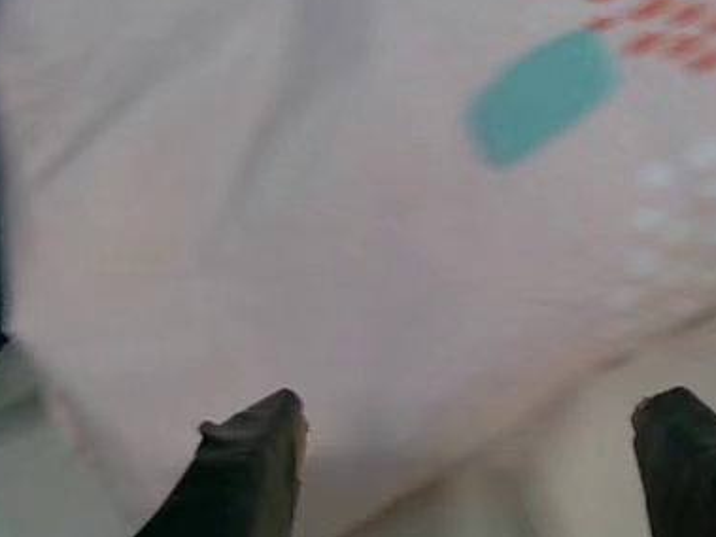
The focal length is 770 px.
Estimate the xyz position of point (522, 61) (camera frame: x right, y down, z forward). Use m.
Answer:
(0.038, -0.047, 0.178)

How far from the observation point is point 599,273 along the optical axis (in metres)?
0.18

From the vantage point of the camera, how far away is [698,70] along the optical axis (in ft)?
0.55

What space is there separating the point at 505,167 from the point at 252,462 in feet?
0.37

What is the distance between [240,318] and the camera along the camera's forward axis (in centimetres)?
19.5

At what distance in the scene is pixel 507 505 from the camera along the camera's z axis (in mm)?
208

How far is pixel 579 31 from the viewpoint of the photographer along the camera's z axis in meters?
0.17

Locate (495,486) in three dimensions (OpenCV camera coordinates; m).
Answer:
(0.039, 0.061, 0.211)

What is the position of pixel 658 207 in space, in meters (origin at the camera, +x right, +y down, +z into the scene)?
(0.066, -0.013, 0.168)

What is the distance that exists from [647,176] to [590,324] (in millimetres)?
40

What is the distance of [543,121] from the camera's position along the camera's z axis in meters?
0.18

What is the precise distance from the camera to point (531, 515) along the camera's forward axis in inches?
8.02

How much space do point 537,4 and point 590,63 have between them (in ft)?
0.06

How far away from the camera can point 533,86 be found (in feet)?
0.58

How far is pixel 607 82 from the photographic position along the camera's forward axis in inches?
6.76
